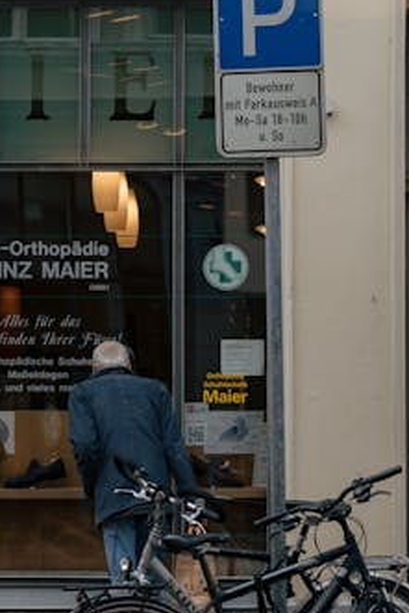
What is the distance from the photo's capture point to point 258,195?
885 cm

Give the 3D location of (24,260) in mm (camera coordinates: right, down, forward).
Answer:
(-994, -255, 8920)

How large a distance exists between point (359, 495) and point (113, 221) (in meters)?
2.73

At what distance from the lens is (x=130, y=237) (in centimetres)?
889

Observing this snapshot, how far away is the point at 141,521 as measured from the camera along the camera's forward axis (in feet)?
26.0

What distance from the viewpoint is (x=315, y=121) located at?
6679 millimetres

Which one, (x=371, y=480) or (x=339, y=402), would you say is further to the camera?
(x=339, y=402)

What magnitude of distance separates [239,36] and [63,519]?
3.32 m

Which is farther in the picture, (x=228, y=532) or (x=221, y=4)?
(x=228, y=532)

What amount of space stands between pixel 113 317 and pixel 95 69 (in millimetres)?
1385

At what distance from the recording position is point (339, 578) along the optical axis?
22.0 feet

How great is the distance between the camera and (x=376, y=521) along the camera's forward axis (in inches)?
334

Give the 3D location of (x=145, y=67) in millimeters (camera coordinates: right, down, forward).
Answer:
(-327, -1324, 8943)

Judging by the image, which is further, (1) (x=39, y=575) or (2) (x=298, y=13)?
(1) (x=39, y=575)

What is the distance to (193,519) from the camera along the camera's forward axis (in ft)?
22.8

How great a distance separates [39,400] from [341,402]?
1.69 metres

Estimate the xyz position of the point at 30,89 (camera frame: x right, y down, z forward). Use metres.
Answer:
(-0.96, -1.20, 8.97)

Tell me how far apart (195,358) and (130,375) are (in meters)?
0.81

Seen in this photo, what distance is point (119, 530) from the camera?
7876 millimetres

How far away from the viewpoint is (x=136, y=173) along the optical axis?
29.2ft

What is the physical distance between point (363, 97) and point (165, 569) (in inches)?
119
